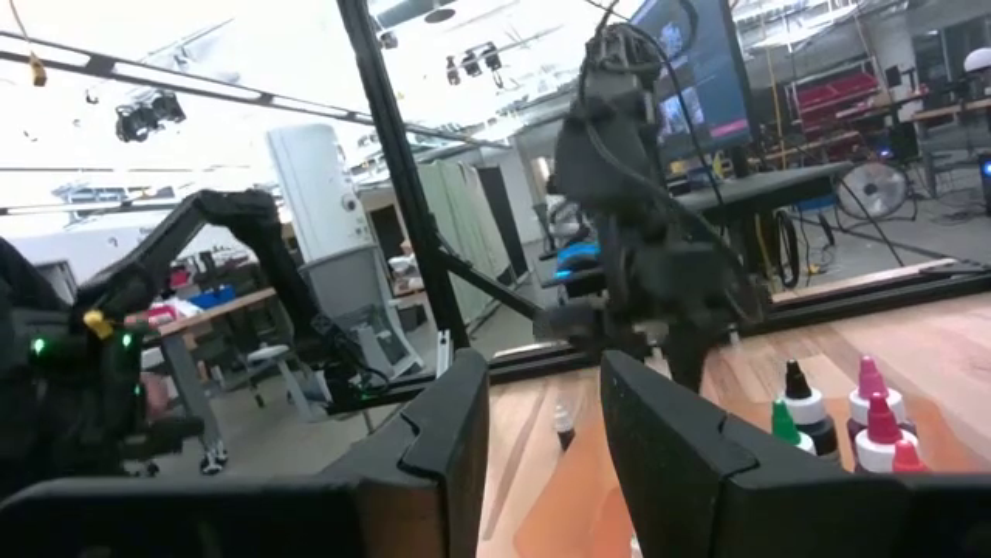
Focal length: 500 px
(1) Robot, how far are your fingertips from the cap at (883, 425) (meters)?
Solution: Approximately 0.25 meters.
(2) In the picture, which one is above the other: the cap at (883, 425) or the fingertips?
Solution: The fingertips.
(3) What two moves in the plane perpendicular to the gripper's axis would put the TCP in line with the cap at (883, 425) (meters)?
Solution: Right by 0.19 meters, down by 0.11 meters.
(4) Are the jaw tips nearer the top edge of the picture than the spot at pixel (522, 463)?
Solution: Yes.
